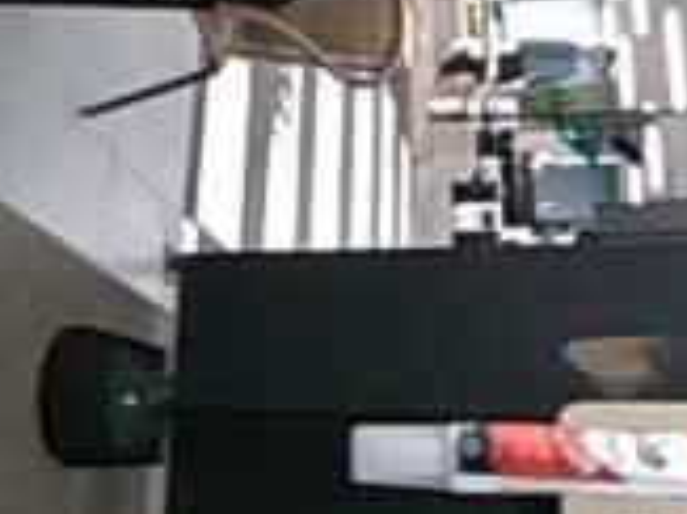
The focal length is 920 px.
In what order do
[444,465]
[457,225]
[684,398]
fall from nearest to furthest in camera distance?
[444,465] < [684,398] < [457,225]

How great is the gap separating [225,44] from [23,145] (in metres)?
0.465

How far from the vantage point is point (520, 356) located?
2.017 feet

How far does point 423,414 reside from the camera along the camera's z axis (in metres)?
0.614

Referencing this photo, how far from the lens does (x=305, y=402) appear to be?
24.70 inches

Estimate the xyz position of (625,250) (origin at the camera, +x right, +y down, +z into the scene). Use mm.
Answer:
(187, -5, 622)

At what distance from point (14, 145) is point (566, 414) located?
149.5cm

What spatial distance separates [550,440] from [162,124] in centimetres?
219.6

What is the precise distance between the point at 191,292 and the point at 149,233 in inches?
71.11

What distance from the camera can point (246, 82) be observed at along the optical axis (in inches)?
127.91

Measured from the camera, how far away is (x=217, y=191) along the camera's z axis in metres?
2.926

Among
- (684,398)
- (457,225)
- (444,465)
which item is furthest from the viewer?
(457,225)

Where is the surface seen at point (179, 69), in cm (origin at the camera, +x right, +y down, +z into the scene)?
(-49.0, -55.9, 265.7)

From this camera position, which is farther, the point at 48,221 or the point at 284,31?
the point at 48,221

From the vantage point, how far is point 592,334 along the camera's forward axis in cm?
61.0

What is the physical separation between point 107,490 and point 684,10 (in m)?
4.985

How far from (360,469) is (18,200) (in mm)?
1480

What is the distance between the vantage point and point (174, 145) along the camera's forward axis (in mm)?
2613

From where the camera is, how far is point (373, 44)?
186.6 centimetres

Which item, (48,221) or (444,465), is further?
(48,221)

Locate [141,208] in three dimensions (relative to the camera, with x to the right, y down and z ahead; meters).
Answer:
(-0.533, -0.129, 2.364)

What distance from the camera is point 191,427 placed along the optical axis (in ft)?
2.086

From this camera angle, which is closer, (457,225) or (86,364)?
(86,364)
